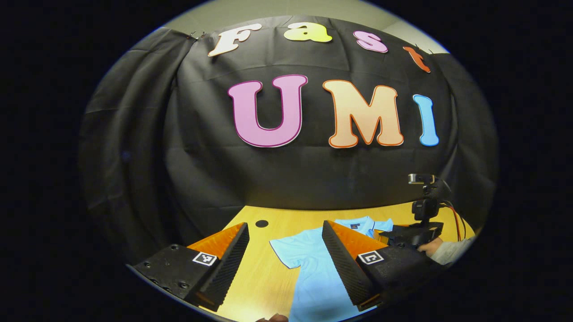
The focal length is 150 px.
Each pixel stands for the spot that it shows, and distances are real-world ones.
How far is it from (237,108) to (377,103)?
0.546m

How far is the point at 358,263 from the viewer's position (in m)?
0.061

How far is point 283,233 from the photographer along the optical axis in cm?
46.0

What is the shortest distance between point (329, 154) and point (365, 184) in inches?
8.51

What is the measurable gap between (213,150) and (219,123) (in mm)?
133

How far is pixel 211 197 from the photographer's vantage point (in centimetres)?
61.4

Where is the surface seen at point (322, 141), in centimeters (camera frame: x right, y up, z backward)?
(13.1, 9.1, -49.8)

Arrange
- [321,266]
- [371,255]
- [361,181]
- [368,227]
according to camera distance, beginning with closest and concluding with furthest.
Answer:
[371,255] → [321,266] → [368,227] → [361,181]

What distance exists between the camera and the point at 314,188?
56.2 cm

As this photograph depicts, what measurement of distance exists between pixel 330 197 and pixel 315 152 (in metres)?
0.226

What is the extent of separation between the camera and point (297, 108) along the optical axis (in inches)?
18.41

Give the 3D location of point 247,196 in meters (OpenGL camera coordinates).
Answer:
(-0.178, -0.168, -0.631)

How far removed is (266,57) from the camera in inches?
17.43

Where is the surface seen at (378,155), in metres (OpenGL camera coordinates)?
(0.368, 0.037, -0.477)

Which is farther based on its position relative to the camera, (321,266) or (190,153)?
(190,153)

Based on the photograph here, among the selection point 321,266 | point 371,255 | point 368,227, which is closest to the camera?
point 371,255

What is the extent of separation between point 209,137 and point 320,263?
66.7 cm

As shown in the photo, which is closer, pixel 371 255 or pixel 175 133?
pixel 371 255

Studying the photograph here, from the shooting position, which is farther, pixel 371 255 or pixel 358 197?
pixel 358 197

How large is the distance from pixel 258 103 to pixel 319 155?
323 millimetres

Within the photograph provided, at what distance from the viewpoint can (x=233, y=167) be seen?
0.581 m

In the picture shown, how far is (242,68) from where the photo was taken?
0.466 meters

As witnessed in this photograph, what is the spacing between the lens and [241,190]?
2.043 feet
